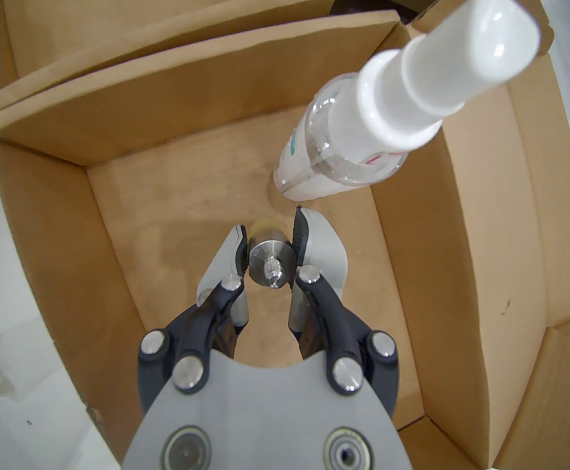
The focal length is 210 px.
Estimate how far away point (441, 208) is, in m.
0.124
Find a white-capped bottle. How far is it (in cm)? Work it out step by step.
Location: (356, 143)
Edge pixels: (370, 58), (433, 137)
Size in the image = √((433 - 370)² + (137 - 58)²) = 101 px
Physical size ≈ 2.6 cm
Depth = focal length × physical size / size in the image = 210 × 2.6 / 101 = 5.4 cm
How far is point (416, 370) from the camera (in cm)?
19.1
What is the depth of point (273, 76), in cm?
12.2
